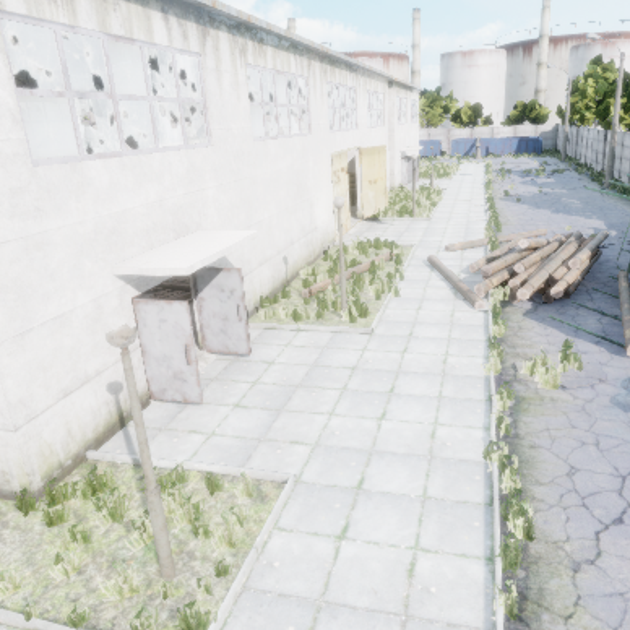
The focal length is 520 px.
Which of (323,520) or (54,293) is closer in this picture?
(323,520)

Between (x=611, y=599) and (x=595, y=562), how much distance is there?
53 cm

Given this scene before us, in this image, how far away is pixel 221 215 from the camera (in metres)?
13.5

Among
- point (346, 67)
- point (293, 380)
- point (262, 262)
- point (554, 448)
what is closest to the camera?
point (554, 448)

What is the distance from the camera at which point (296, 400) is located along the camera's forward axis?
1077 cm

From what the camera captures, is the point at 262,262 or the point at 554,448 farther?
the point at 262,262

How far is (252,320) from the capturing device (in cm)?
1526

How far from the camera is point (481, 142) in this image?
6687 cm

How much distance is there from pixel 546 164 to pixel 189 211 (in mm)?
51488

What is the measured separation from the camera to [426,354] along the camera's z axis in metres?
12.3

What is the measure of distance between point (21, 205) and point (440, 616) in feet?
25.6

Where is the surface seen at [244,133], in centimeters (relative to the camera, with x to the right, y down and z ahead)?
(-192, -507, 1449)

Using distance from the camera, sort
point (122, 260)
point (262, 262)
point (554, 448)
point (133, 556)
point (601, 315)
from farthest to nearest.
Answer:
point (262, 262)
point (601, 315)
point (122, 260)
point (554, 448)
point (133, 556)

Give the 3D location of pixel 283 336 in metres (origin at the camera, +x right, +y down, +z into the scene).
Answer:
(-0.79, 0.56, 13.96)

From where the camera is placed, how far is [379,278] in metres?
17.9

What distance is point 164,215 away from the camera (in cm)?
1119

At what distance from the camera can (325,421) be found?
9.94 meters

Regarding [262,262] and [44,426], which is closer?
[44,426]

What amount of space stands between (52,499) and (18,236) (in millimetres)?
3959

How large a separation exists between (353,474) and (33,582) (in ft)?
14.6

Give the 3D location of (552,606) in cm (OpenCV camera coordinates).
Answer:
(275, 334, 590)

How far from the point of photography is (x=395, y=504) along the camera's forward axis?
770 centimetres

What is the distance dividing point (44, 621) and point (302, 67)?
17741mm
